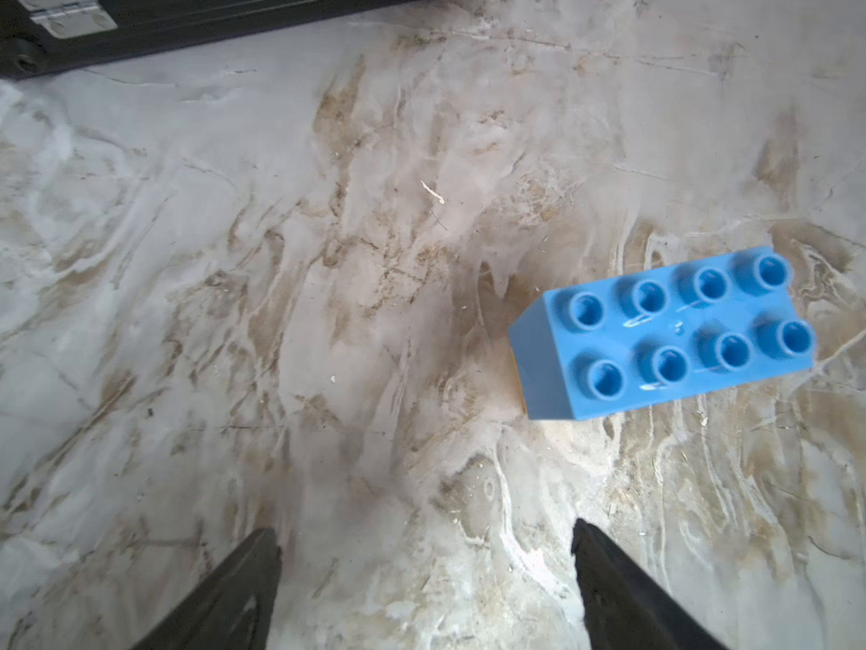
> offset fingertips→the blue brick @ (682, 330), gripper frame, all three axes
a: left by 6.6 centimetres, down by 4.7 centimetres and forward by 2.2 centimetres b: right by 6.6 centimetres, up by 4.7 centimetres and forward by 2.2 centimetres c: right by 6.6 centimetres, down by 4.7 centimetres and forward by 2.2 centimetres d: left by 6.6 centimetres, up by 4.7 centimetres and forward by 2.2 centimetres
b
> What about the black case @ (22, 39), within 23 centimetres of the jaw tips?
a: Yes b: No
b
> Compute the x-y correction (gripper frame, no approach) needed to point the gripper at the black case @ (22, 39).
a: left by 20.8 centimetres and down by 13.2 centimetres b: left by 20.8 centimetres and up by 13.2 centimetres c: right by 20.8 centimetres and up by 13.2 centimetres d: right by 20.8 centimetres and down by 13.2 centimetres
b
